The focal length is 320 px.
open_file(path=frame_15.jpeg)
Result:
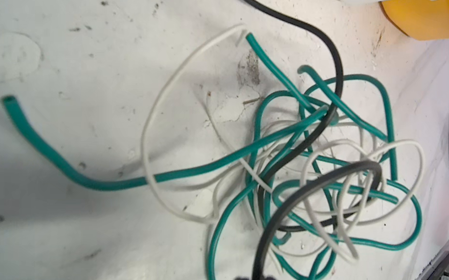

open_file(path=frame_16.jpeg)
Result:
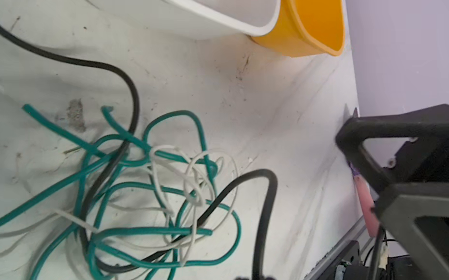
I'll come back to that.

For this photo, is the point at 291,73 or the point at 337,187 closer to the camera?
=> The point at 291,73
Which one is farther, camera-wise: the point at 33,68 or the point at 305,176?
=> The point at 305,176
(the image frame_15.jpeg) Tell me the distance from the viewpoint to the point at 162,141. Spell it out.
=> Thirteen centimetres
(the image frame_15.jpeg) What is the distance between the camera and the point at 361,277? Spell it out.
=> Twenty-five centimetres
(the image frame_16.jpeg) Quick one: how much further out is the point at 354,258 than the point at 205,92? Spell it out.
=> Twenty-four centimetres
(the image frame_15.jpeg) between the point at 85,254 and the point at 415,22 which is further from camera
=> The point at 415,22
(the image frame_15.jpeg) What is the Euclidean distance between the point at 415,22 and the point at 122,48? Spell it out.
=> Twenty-eight centimetres
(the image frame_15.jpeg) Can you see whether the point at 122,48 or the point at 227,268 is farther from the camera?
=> The point at 227,268
